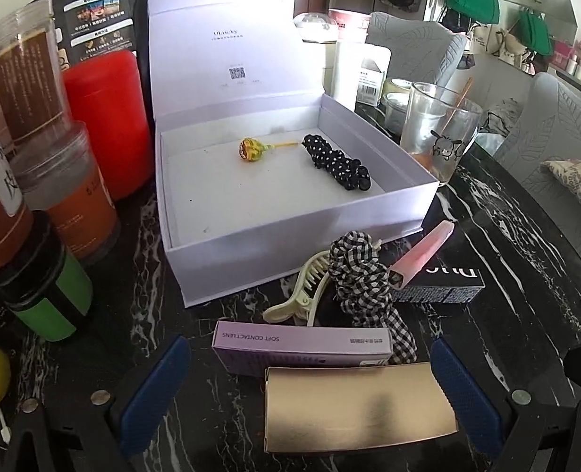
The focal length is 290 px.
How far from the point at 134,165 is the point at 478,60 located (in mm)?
2412

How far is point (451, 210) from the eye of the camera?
291 mm

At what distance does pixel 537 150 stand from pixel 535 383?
1.746 feet

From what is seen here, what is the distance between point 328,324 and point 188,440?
0.12 metres

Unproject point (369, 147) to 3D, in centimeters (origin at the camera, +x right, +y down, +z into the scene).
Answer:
(8.7, -9.9, 30.3)

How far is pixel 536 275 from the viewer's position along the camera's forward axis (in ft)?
0.74

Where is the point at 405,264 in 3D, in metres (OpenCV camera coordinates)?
(0.075, 0.018, 0.178)

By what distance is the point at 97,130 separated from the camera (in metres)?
0.21

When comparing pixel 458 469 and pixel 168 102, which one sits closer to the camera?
pixel 458 469

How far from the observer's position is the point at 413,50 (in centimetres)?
63.6

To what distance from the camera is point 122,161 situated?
25.2cm

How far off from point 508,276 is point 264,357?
248 millimetres

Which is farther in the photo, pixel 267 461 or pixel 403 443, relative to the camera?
pixel 267 461

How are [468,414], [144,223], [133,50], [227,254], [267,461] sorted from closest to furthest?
1. [468,414]
2. [267,461]
3. [227,254]
4. [144,223]
5. [133,50]

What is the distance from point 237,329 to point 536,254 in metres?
0.33

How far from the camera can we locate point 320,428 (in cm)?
11.3

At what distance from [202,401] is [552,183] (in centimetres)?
64.4

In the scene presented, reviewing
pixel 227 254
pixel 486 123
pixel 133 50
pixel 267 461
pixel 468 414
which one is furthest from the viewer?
pixel 486 123

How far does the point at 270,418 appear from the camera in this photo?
0.381 ft

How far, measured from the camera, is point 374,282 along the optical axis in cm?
16.2

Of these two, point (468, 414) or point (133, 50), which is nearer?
point (468, 414)

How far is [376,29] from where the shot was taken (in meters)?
0.74

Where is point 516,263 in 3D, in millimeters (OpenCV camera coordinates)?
(239, 26, 238)
